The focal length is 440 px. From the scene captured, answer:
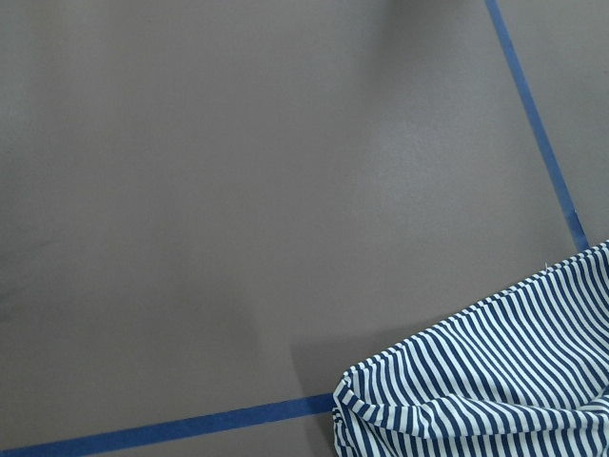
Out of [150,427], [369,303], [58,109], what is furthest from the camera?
[58,109]

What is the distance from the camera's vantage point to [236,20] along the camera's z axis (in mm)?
342

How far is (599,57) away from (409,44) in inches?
6.30

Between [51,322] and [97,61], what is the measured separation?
0.611 ft

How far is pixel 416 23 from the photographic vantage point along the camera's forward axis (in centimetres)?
35.5

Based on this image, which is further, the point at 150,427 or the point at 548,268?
the point at 548,268

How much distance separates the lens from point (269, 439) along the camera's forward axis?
0.252 m

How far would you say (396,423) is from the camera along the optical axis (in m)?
0.243

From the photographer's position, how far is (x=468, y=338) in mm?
271

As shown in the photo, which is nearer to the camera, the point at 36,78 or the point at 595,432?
the point at 595,432

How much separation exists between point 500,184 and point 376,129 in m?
0.097

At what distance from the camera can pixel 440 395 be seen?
0.257m

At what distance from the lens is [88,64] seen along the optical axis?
12.54 inches

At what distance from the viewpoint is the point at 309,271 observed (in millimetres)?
284

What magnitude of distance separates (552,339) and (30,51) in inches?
15.98

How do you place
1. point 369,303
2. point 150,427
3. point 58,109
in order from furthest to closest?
1. point 58,109
2. point 369,303
3. point 150,427

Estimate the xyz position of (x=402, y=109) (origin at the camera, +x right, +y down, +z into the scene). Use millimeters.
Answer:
(72, -91, 328)

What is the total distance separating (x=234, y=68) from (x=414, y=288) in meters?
0.204

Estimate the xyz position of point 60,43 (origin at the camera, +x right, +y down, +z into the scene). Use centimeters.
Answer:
(-17.8, -13.7, 32.2)

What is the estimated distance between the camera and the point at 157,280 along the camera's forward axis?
27.5 cm

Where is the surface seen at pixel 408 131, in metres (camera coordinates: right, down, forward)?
(0.076, -0.072, 0.323)

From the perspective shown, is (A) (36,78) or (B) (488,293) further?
(A) (36,78)

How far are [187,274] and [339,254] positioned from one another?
0.097m
